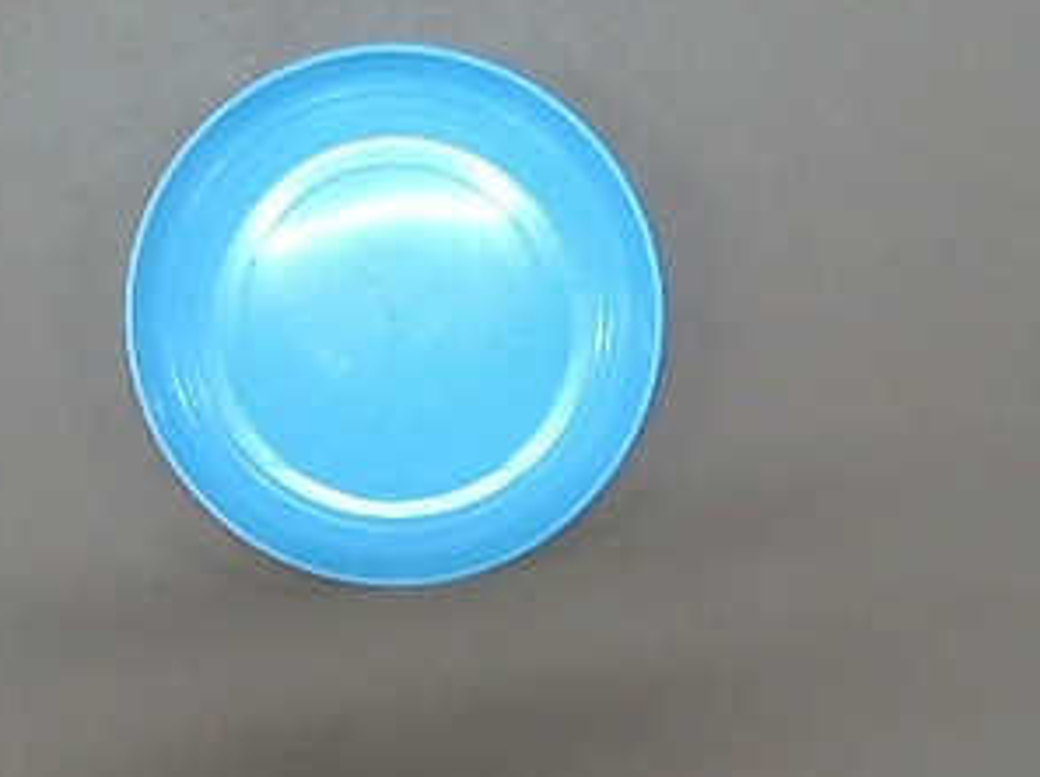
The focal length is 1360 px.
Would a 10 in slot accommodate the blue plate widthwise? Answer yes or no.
Yes.
